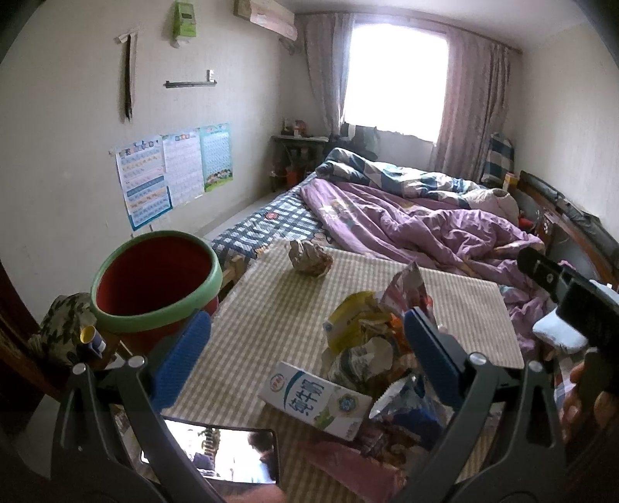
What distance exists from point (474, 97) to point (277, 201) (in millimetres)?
2480

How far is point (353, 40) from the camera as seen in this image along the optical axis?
2046 mm

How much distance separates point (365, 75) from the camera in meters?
2.257

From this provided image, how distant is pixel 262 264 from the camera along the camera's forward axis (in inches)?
17.64

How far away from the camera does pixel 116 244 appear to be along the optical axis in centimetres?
118.2

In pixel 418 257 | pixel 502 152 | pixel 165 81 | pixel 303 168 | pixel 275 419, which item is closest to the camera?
pixel 275 419

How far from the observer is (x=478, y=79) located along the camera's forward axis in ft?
5.398

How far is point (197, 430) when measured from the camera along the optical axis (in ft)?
0.577

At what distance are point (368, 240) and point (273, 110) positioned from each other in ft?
7.203

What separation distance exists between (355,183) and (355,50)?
75.65 inches

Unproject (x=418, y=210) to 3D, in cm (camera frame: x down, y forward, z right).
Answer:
(-19.9, 135.6, 68.5)

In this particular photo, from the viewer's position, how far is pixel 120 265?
35.1 centimetres

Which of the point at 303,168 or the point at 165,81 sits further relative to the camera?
the point at 303,168

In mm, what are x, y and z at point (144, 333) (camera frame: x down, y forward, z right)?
(115, 233, -206)

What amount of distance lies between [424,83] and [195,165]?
2.570 m

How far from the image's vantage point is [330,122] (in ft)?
8.525

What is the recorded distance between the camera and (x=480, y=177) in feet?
6.971

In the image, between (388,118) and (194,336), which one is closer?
(194,336)

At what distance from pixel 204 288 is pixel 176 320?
6.2cm

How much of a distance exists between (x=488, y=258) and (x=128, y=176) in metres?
2.108

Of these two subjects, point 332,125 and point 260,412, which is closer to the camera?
point 260,412

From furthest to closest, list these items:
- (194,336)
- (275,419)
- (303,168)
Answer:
(303,168) → (275,419) → (194,336)

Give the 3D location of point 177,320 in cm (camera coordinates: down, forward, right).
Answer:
(9.9, 25.7, -16.5)
